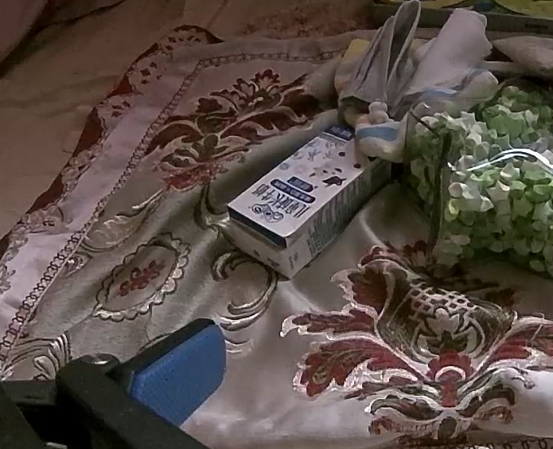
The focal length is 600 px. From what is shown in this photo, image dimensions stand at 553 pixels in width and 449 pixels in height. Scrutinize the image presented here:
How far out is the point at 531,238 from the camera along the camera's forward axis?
32.9 cm

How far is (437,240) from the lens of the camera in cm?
34.5

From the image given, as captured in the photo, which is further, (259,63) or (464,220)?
(259,63)

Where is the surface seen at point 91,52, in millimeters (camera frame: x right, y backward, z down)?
(-215, -632, -186)

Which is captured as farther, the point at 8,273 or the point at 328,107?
the point at 328,107

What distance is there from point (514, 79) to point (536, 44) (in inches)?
1.64

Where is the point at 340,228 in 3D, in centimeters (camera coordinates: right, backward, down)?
(4.1, -38.5, 0.3)

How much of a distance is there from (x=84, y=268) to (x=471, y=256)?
0.248 metres

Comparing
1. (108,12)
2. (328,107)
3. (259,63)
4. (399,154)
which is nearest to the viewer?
(399,154)

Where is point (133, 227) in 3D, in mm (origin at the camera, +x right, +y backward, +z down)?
(-99, -400, 3)

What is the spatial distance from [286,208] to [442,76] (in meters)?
0.153

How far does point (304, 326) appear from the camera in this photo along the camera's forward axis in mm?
334

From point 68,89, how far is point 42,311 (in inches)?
11.79

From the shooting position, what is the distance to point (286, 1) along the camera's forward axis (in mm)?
664

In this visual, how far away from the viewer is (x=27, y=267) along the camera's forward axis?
0.383 m

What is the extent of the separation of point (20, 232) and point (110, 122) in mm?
141

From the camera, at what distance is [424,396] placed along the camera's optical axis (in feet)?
0.914

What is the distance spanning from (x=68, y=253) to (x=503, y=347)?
281mm

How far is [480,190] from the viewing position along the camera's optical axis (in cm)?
32.9

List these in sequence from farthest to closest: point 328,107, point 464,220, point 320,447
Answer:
point 328,107, point 464,220, point 320,447

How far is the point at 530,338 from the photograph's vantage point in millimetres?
294

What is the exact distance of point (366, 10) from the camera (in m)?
0.613

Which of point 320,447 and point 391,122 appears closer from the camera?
point 320,447
